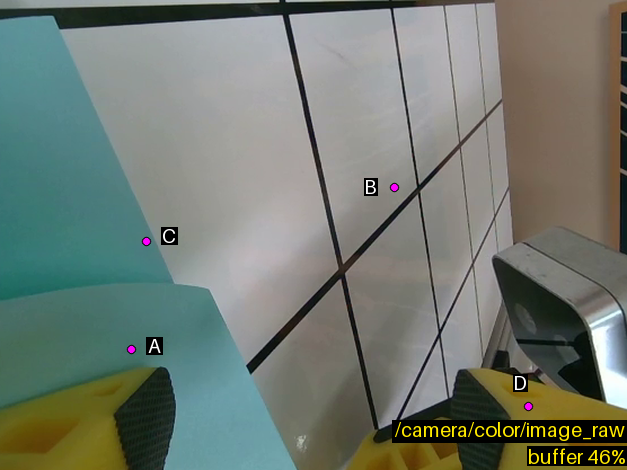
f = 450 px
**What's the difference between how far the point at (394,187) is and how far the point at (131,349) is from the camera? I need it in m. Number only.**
0.135

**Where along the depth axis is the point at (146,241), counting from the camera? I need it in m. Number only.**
0.103

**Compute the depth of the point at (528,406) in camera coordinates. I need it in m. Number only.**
0.073

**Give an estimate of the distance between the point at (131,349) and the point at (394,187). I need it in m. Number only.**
0.165

